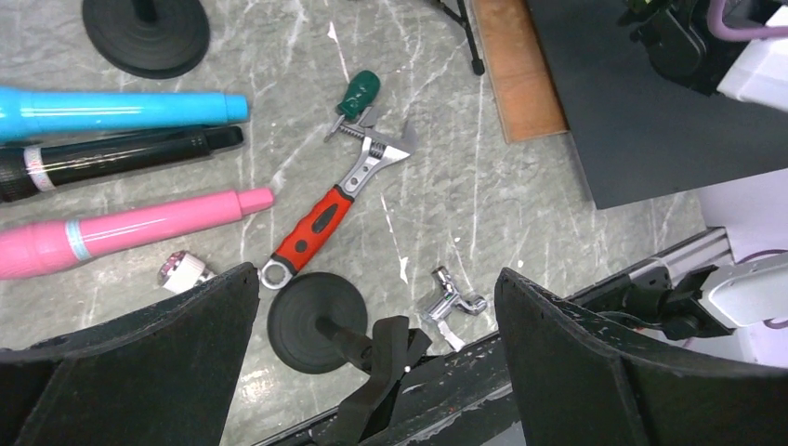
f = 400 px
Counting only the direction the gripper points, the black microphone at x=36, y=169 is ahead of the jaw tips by 161 millimeters.
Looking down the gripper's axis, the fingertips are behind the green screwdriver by 334 millimeters.
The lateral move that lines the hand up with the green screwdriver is 28 millimeters left.
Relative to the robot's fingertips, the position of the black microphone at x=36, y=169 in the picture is higher.
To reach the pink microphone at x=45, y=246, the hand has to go left.
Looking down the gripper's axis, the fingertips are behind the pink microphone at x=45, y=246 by 109 millimeters.
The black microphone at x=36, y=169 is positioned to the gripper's left.
